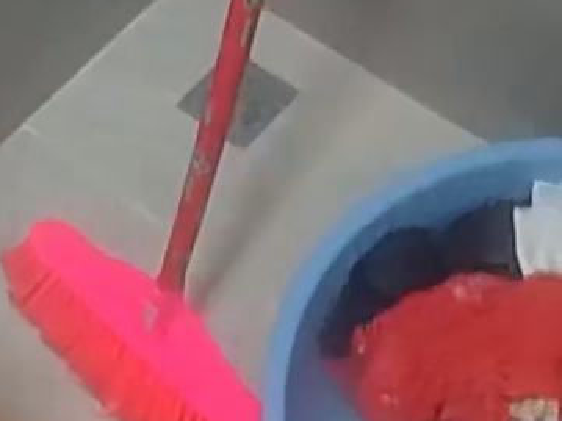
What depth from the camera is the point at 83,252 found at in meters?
0.87

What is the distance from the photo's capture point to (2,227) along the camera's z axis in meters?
0.99

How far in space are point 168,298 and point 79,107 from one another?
0.29 m

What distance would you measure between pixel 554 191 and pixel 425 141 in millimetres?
237

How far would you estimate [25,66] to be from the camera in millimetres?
1012

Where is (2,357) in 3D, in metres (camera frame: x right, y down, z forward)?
(-0.280, 0.148, 0.987)

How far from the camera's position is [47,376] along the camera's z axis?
99.1 centimetres

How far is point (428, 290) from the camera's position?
84.7cm

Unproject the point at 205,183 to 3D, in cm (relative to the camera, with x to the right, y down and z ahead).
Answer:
(-5.6, -2.0, 74.1)

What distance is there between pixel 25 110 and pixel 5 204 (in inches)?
4.31

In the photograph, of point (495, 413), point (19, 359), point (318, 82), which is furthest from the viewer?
point (318, 82)

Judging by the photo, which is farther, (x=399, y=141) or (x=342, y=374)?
(x=399, y=141)

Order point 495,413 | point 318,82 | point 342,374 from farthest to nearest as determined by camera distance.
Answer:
point 318,82 → point 342,374 → point 495,413

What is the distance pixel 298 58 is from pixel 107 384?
0.42 metres

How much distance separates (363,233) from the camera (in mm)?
858

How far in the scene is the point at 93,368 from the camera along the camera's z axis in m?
0.90

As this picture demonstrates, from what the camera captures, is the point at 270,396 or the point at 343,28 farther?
the point at 343,28

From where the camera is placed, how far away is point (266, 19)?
108.6 cm

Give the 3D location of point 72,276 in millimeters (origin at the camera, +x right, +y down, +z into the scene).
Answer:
(-184, 58, 874)

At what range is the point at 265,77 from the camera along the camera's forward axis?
1.00 meters

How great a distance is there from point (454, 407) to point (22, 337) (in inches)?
18.03

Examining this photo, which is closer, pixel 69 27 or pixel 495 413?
pixel 495 413

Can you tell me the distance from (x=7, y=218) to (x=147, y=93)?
0.635 feet
